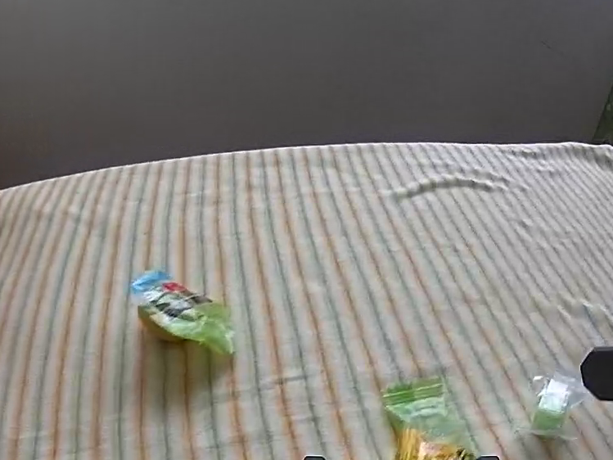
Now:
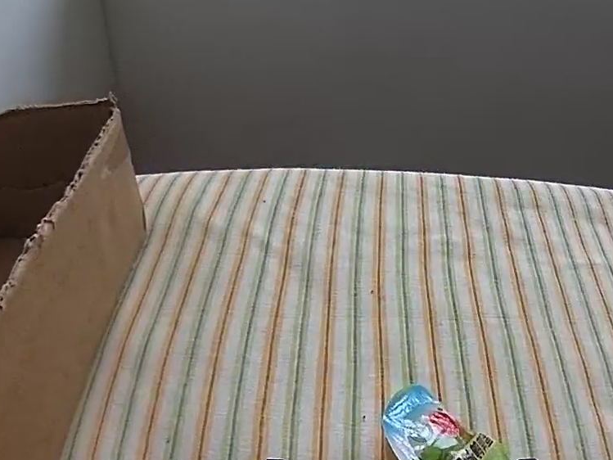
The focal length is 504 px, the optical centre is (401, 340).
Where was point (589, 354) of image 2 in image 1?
[302, 248]
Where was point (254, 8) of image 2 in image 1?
[87, 55]
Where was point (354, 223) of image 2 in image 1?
[138, 195]
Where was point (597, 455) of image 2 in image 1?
[302, 308]
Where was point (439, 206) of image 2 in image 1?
[200, 175]
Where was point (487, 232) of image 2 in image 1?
[234, 185]
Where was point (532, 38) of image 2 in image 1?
[329, 45]
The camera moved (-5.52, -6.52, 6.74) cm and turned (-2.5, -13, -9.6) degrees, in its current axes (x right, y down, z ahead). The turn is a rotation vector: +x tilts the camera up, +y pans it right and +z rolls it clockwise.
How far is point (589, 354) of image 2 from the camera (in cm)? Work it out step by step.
Same point in image 1: (302, 248)
Lens distortion: too large to triangulate
Depth ≈ 18.2 cm
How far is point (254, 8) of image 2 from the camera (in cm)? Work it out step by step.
Same point in image 1: (87, 55)
Lens distortion: too large to triangulate
Depth ≈ 49.0 cm
